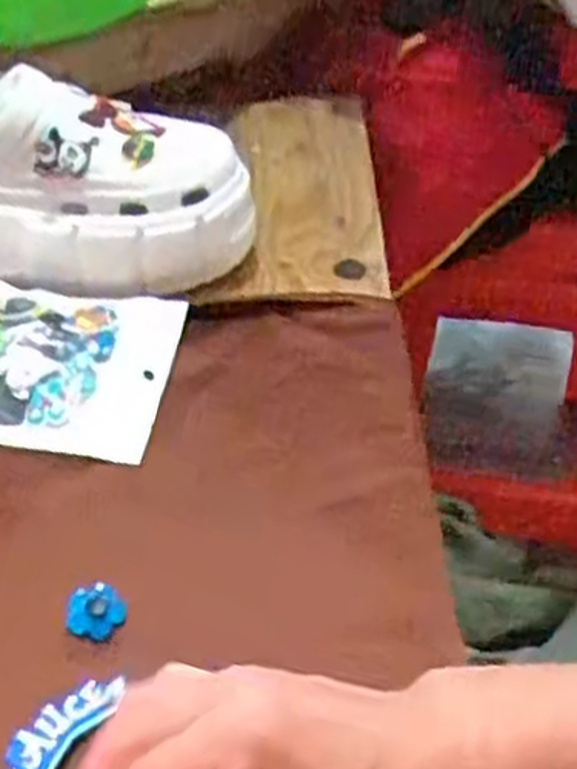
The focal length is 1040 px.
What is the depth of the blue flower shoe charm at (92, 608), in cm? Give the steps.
Endpoints: (66, 611), (128, 611)
Actual size: about 2.7 cm
Size in the image = 128 - 66 = 62 px
Depth = focal length * actual size / size in the image = 1040 * 2.7 / 62 = 45.3 cm
